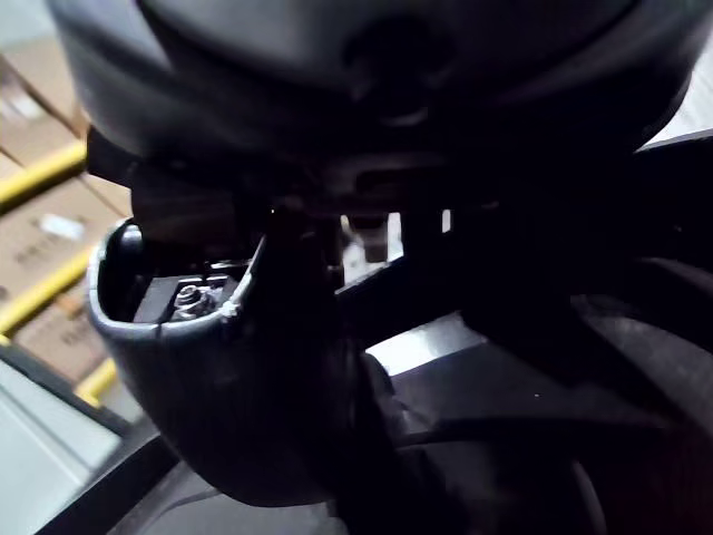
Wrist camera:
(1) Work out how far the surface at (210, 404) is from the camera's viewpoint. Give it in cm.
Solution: 6.2 cm
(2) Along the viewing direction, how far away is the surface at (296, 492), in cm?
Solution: 7.5 cm
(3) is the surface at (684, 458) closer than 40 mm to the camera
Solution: No
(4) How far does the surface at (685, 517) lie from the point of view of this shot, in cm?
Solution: 7.7 cm
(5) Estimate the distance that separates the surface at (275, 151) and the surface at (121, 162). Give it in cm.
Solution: 3.2 cm
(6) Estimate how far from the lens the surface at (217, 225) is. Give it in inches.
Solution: 2.5 in
